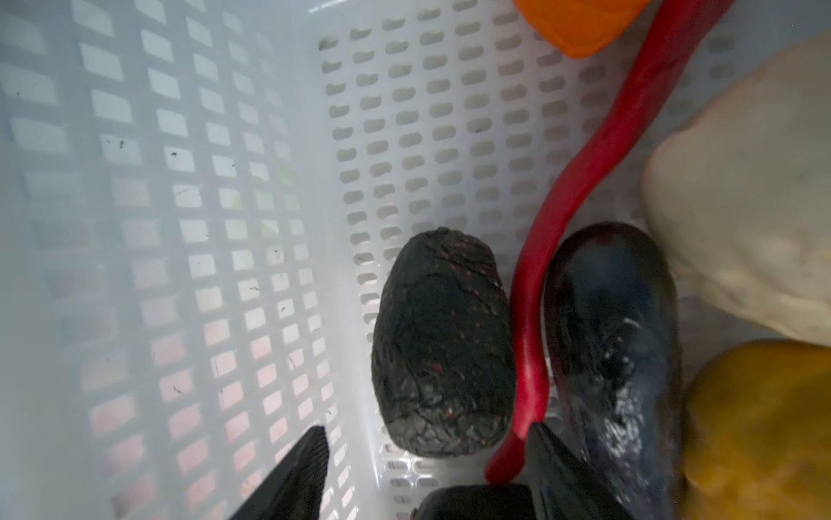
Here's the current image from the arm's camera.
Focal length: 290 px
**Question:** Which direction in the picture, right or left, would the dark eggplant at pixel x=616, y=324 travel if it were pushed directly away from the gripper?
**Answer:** right

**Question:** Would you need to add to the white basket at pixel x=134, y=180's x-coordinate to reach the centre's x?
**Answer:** yes

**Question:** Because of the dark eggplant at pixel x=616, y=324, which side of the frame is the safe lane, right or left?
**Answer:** left

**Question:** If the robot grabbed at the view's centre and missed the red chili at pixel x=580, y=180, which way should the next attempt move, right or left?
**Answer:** right

